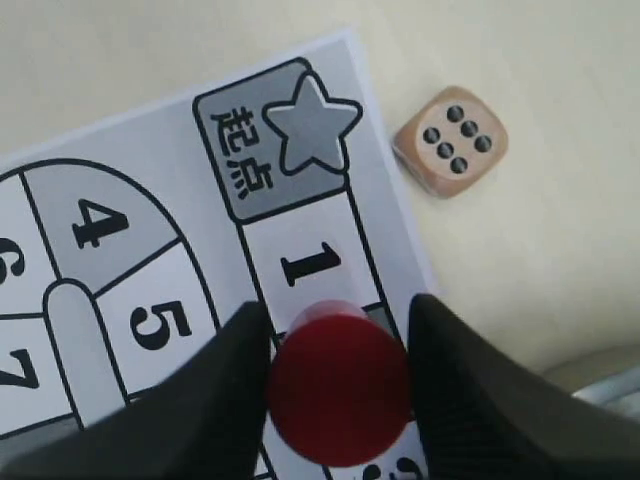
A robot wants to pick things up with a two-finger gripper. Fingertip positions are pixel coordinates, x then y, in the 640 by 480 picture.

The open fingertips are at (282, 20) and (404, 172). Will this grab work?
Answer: No

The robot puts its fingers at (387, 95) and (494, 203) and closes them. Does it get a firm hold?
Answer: Yes

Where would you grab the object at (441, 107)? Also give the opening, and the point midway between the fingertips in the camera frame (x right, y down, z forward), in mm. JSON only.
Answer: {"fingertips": [[386, 194], [501, 99]], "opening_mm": 53, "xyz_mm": [45, -27, 180]}

